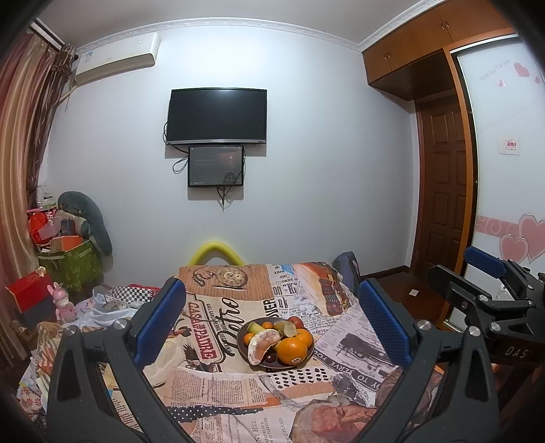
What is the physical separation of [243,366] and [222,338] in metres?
0.107

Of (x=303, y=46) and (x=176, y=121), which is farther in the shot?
(x=303, y=46)

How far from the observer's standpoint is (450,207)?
1.481 m

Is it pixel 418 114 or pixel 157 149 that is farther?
pixel 418 114

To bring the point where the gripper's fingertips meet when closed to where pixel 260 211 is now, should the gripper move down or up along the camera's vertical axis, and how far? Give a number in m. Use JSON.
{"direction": "up", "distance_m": 0.099}

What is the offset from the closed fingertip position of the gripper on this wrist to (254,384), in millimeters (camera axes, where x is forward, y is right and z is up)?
(202, -38, -304)

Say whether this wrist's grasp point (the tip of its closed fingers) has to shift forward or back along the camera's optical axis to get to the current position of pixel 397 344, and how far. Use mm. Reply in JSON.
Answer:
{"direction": "back", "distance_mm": 65}

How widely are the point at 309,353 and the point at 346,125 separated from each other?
1767 millimetres

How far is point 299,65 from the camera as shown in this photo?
144.7 cm

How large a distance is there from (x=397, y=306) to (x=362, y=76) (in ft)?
7.447

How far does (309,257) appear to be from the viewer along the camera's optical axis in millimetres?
1751

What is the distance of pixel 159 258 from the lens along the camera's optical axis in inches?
56.23

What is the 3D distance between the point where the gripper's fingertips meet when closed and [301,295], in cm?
62.7

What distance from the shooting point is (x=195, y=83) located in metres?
1.280

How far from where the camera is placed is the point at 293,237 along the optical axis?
1.679m

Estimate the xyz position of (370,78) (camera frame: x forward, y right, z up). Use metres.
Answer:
(1.559, 0.958, 1.386)

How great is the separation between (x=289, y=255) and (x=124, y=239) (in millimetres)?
1351

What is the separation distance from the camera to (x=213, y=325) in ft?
1.726

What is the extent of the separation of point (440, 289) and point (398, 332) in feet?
0.220

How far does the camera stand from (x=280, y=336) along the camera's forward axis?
440 millimetres

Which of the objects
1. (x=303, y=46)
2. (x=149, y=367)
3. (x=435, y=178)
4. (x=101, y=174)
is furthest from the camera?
(x=435, y=178)

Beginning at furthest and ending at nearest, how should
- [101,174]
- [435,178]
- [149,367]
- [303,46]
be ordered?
[435,178], [303,46], [101,174], [149,367]

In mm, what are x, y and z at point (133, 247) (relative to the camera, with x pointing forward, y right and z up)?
(1356, -1092, -220)

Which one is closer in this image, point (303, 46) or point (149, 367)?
point (149, 367)

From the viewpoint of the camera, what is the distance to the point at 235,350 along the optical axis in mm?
426

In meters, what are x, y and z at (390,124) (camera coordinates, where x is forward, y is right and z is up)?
(1.762, 1.215, 0.987)

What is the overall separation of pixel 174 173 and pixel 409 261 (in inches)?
99.87
